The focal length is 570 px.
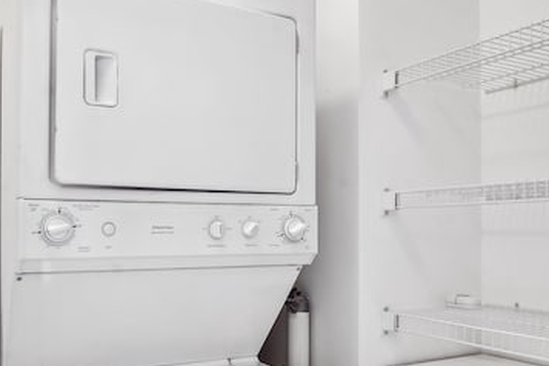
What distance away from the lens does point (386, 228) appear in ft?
6.72

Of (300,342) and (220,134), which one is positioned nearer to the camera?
(220,134)

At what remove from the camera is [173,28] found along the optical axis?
1.60 m

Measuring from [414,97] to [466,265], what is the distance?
675 millimetres

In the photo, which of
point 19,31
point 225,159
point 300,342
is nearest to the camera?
point 19,31

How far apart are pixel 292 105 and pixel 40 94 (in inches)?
29.9

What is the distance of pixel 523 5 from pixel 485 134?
1.57 ft

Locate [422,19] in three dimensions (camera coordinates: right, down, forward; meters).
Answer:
(0.53, -0.59, 2.20)

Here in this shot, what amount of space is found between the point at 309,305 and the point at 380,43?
0.98m

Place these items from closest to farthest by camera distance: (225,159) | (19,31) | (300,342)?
1. (19,31)
2. (225,159)
3. (300,342)

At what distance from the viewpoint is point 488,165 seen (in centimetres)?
234

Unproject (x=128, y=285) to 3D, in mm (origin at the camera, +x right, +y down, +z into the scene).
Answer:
(-422, 295, 1608)

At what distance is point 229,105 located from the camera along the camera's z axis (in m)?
1.69

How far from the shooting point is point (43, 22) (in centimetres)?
143

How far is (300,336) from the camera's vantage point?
2092mm

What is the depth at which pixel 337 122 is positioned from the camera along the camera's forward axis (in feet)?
6.93

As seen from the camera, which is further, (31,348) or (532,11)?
(532,11)

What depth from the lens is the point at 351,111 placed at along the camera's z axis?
2043 millimetres

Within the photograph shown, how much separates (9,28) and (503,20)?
5.81 ft

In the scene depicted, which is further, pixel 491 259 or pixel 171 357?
pixel 491 259

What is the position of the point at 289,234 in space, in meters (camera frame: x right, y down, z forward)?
(0.04, 0.16, 1.78)

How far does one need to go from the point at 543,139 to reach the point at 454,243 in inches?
18.7

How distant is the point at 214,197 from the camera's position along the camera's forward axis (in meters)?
1.67
